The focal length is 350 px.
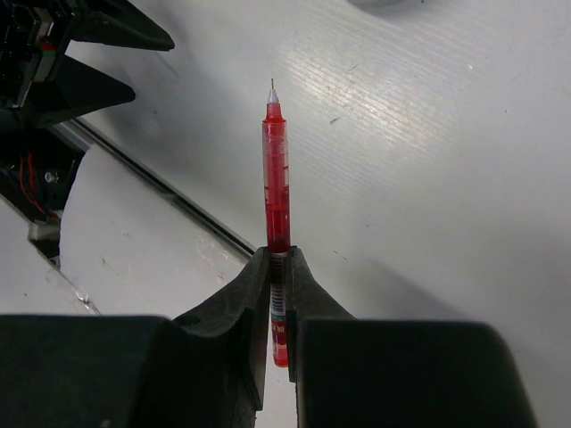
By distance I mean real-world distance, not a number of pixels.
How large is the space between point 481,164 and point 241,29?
7.52 inches

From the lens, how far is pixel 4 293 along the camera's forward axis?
41.0 centimetres

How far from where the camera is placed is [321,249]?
24.2cm

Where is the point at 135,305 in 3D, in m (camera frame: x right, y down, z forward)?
(-0.143, 0.085, 0.315)

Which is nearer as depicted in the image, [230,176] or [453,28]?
[453,28]

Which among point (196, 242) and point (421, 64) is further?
point (196, 242)

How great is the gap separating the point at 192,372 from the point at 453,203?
0.646 ft

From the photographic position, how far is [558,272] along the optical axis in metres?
0.187

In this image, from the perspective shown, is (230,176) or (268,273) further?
(230,176)

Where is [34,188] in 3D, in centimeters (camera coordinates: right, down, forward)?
(-27.1, -2.4, 36.3)

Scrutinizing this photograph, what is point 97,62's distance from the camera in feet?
1.059

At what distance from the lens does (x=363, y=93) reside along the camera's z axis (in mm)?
224

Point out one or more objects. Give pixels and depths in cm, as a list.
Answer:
- thin red pen (277,178): 13.1 cm

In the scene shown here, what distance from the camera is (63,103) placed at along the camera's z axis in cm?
25.4

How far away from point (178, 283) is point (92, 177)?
13.7 cm

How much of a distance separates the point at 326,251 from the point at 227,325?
6.96 inches

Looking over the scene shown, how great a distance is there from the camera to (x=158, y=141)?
0.297 metres

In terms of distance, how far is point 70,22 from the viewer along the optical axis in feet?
0.630
